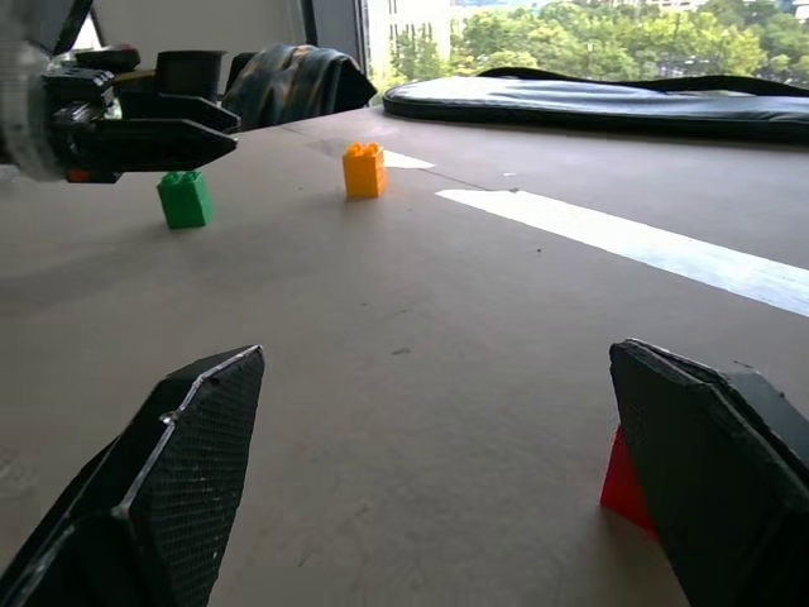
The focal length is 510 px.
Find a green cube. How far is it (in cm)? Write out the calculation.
Position in the image: (185, 200)
Edges: (162, 205), (208, 194)
Span in the image = sqrt((208 - 162)^2 + (205 - 194)^2) = 47 px
Real span ≈ 3.8 cm
Distance from the camera = focal length * real span / span in the image = 510 * 3.8 / 47 = 41.2 cm
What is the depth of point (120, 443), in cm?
6.5
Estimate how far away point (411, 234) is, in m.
0.37
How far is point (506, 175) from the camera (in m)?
0.49
